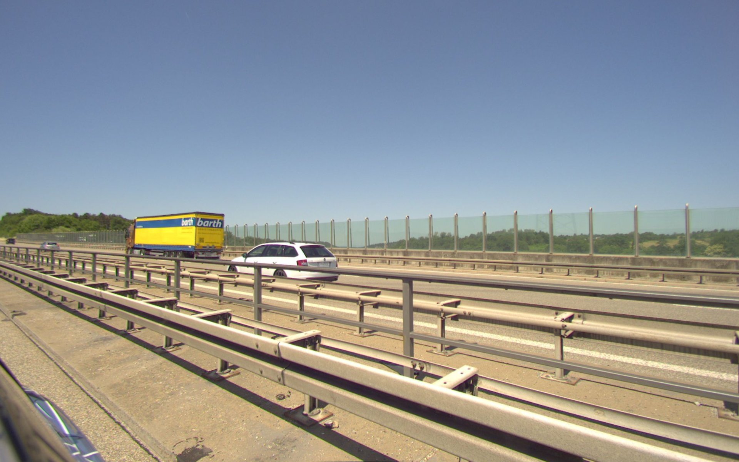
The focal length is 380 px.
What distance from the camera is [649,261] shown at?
1881cm

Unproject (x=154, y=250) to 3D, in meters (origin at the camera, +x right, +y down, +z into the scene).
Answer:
(-20.15, 1.89, 36.93)

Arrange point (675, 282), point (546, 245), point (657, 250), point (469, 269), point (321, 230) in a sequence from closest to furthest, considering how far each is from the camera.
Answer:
point (675, 282)
point (657, 250)
point (546, 245)
point (469, 269)
point (321, 230)

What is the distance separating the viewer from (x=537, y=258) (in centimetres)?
2216

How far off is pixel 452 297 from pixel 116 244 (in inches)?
3061

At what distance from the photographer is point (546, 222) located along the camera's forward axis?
22192 mm

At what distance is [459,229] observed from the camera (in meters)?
25.6

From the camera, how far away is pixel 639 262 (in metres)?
19.0

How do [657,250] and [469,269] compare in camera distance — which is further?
[469,269]

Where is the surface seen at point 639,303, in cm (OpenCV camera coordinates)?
(751, 194, 1045)

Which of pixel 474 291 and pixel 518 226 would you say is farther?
pixel 518 226

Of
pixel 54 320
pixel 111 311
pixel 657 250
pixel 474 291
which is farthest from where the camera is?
pixel 657 250

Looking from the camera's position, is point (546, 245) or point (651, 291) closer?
point (651, 291)

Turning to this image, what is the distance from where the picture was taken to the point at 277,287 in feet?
21.8

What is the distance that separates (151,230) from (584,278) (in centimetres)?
3703

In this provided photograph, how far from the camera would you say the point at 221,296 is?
9.62 meters

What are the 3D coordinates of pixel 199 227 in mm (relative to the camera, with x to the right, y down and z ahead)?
(-13402, -170, 31267)

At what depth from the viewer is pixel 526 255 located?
22540 millimetres

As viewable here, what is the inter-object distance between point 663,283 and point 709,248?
9.30 ft

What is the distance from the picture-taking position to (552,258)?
71.1 ft

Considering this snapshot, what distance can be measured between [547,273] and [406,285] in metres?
16.4

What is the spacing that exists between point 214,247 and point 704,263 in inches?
1182

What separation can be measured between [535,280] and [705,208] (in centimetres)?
808
